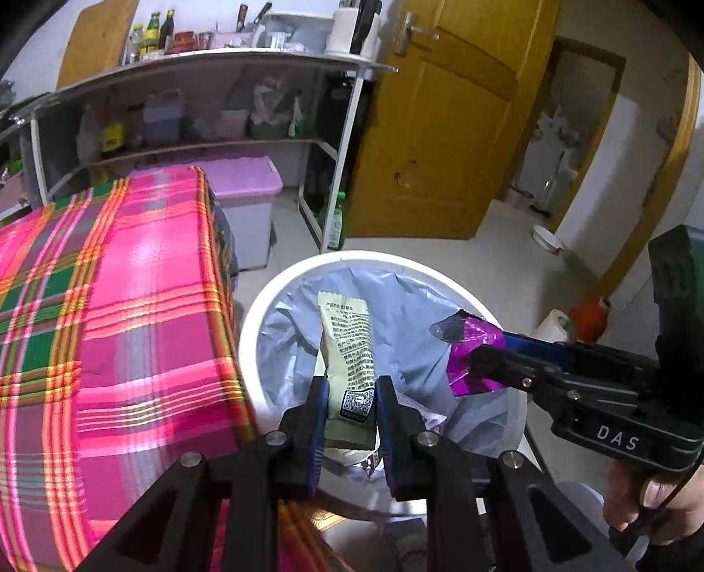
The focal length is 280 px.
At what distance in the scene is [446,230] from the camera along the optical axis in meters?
1.40

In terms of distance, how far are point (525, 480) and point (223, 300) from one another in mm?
196

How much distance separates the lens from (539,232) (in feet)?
6.24

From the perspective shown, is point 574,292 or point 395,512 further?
point 574,292

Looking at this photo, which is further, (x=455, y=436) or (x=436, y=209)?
(x=436, y=209)

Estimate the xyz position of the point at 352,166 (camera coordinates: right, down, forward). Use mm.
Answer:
(-1, -469, 1046)

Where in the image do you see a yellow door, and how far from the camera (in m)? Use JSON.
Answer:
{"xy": [440, 127], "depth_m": 0.978}

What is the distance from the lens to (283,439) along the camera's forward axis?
74 millimetres

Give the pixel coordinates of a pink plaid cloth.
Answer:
(104, 311)

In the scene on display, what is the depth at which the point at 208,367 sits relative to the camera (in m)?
0.14

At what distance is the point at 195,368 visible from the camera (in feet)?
0.44

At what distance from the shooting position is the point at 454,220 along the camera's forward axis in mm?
1374

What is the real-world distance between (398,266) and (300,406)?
224 millimetres

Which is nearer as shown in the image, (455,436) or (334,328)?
(334,328)

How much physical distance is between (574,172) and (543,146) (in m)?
0.65

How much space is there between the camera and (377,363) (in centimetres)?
33.4

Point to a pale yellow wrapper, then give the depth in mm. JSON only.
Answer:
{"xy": [346, 339], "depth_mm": 132}

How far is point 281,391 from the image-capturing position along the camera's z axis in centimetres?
29.5

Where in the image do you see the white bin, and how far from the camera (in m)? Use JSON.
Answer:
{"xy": [265, 311], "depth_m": 0.207}

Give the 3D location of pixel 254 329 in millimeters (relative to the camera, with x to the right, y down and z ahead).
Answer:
(-69, 30, 190)

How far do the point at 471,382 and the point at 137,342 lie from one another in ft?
0.68
